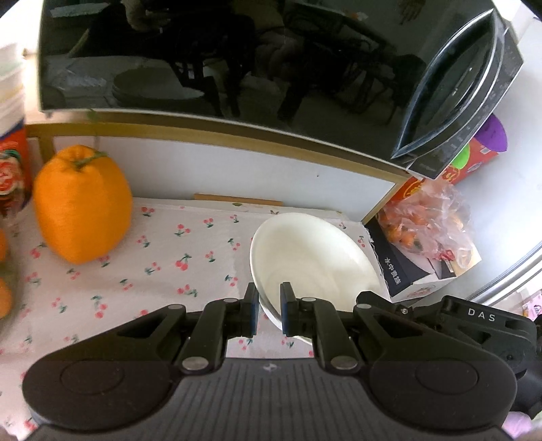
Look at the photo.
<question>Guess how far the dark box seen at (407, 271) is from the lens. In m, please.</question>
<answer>Estimated at 0.478 m.</answer>
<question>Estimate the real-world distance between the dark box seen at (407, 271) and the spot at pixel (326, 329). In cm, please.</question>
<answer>The distance is about 49.0 cm.</answer>
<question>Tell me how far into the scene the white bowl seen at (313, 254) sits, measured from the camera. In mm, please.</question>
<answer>The white bowl seen at (313, 254) sits about 213 mm away.</answer>
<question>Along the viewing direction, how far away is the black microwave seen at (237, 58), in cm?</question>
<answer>It's about 14.4 cm away.</answer>
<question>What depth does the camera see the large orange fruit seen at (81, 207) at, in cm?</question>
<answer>14.5 cm, roughly.</answer>
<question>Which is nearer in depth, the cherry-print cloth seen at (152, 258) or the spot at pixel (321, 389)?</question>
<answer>The spot at pixel (321, 389) is nearer the lens.</answer>
